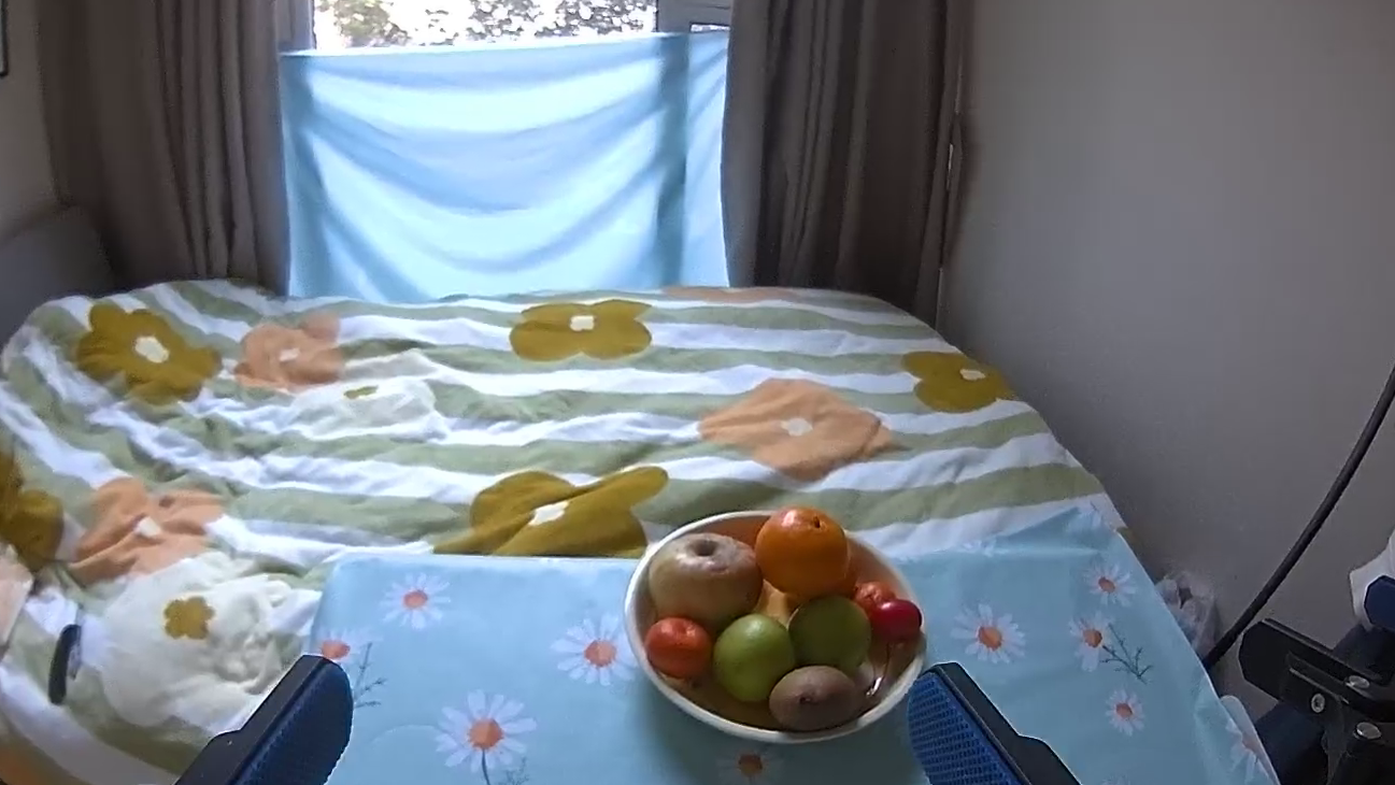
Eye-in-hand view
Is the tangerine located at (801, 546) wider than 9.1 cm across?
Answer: No.
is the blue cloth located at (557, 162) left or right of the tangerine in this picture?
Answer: Left.
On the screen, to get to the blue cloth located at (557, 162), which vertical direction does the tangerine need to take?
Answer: Up.
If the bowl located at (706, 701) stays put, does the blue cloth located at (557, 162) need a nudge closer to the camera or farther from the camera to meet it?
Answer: Closer.
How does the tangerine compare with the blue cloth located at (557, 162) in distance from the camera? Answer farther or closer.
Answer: Closer.
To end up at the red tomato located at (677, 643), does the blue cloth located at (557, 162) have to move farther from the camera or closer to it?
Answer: Closer.
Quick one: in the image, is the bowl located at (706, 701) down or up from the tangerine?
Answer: Down.
